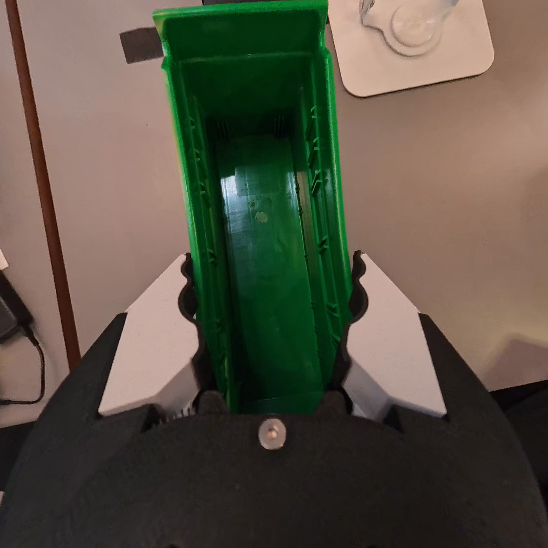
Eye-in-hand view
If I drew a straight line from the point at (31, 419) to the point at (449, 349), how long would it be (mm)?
Straight-line distance, the point at (31, 419) to the point at (449, 349): 494 millimetres.
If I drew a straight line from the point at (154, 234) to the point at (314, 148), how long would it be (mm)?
Straight-line distance, the point at (154, 234) to the point at (314, 148): 262 millimetres.
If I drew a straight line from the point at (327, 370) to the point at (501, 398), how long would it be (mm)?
Straight-line distance, the point at (327, 370) to the point at (501, 398): 328 millimetres.
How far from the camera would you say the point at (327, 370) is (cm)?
The depth of the point at (327, 370) is 19.6 centimetres.
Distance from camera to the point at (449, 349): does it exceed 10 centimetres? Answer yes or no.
no
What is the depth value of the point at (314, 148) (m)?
In camera coordinates, the point at (314, 148) has a depth of 0.169 metres.
